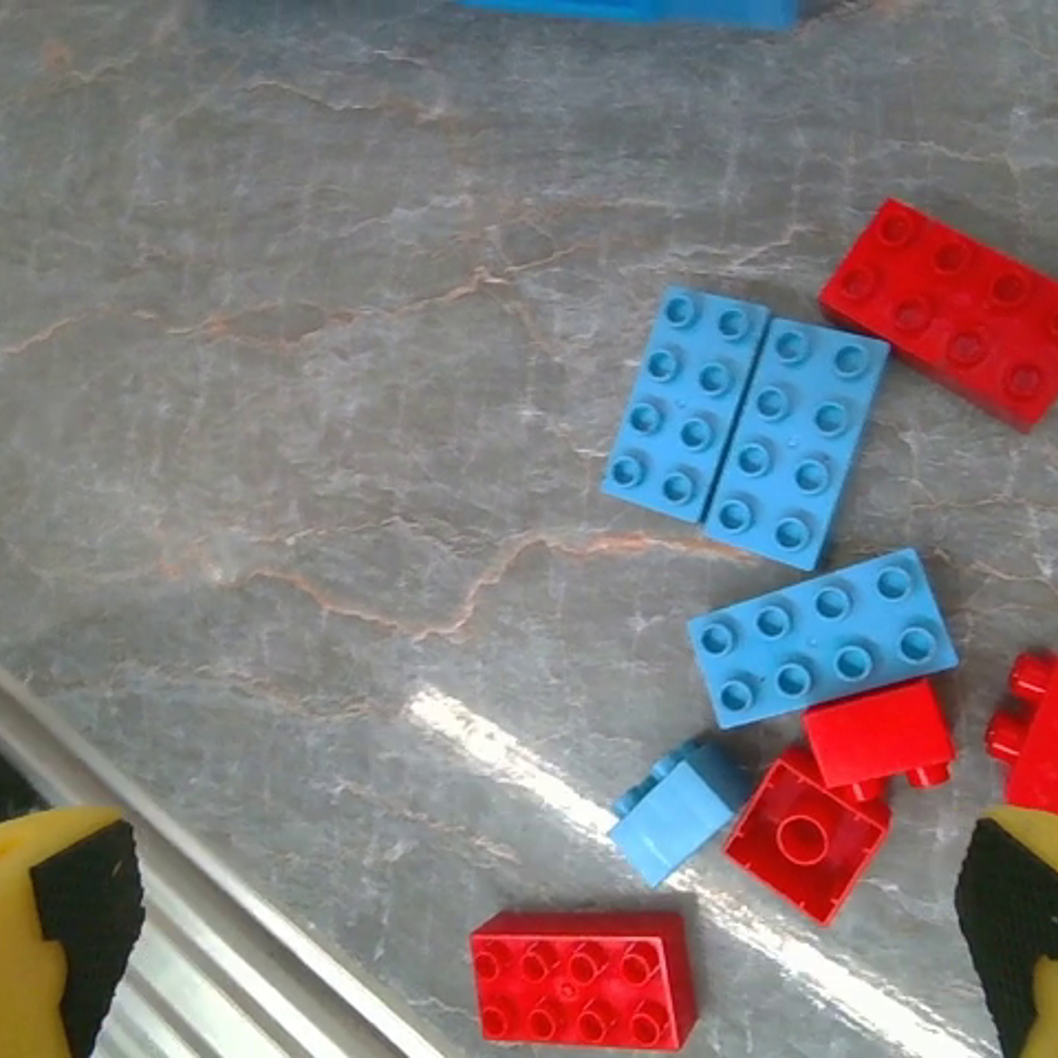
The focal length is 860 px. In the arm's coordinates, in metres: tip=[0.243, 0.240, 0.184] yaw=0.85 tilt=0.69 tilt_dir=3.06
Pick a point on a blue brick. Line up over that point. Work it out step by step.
Blue brick: at (856, 629)
Where the gripper would land: (795, 699)
Error right in the image ≈ 0.016 m
Error up in the image ≈ 0.018 m
Image right, in the arm's axes = (cos(yaw), sin(yaw)) = (cos(0.85), sin(0.85)) = (0.660, 0.751)
Image up, in the arm's axes = (-sin(yaw), cos(yaw)) = (-0.751, 0.660)
Move = error right × image right + error up × image up = 0.016 × (0.660, 0.751) + 0.018 × (-0.751, 0.660) = (-0.003, 0.024) m
Target = tip + move = (0.243, 0.240) + (-0.003, 0.024) = (0.240, 0.264) m
Distance to move = √((-0.003)² + 0.024²) = 0.024 m
Lined up to begin with (within 0.02 m)? 0.024 ≥ 0.02, so no
